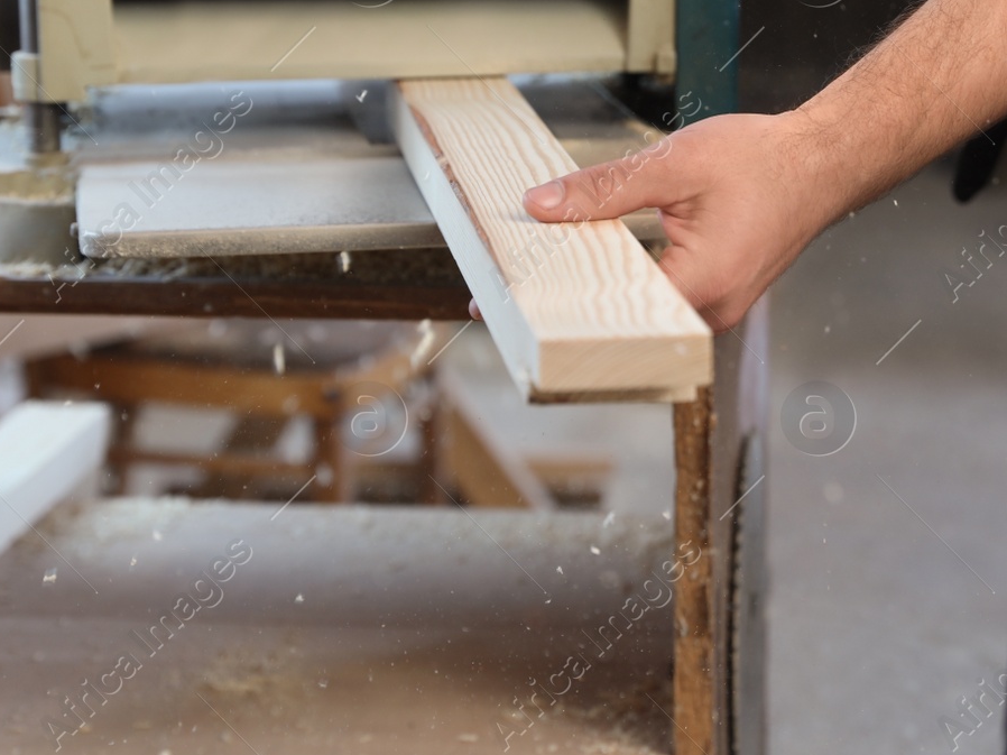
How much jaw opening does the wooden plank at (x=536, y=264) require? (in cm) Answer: about 7.1 centimeters
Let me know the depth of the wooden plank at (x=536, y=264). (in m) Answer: about 1.026 meters
